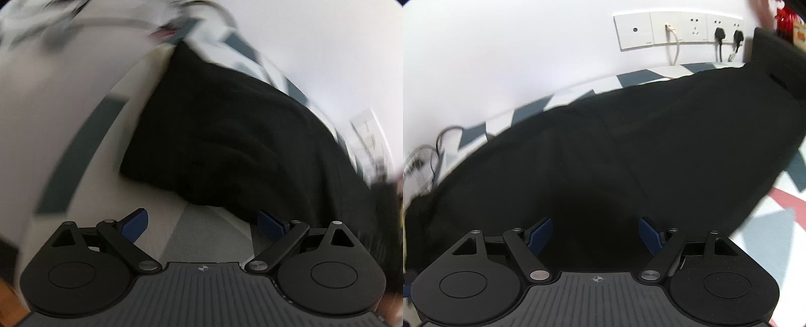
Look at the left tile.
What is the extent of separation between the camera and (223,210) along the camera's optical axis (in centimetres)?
19.5

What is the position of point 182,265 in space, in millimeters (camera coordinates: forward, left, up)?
(63, 8, -35)

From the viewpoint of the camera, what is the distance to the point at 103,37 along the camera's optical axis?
170 millimetres

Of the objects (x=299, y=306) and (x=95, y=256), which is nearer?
(x=299, y=306)

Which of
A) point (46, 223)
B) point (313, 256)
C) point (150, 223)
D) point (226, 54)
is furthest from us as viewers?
point (226, 54)

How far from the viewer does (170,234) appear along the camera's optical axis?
16.0 cm

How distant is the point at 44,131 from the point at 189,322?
17.3 centimetres

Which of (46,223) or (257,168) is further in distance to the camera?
(257,168)

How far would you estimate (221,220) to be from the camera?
0.620ft

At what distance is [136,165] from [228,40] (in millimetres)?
334

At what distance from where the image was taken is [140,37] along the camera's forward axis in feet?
0.67

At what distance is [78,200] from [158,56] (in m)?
0.20

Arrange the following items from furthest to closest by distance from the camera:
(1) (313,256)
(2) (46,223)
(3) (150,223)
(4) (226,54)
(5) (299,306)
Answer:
(4) (226,54)
(3) (150,223)
(2) (46,223)
(1) (313,256)
(5) (299,306)

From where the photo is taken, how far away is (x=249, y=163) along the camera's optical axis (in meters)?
0.18

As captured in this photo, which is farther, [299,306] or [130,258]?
[130,258]

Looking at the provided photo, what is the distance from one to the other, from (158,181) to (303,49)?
446 millimetres

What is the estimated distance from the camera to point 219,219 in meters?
0.19

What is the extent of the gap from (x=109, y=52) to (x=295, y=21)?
1.272 ft

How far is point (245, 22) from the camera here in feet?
1.07

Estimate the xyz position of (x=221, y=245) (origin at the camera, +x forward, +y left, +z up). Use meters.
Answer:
(0.180, -0.017, -0.077)

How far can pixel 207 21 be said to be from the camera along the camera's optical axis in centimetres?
30.4

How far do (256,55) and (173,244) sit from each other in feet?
1.35

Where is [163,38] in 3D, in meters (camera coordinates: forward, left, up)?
(0.237, 0.063, 0.204)
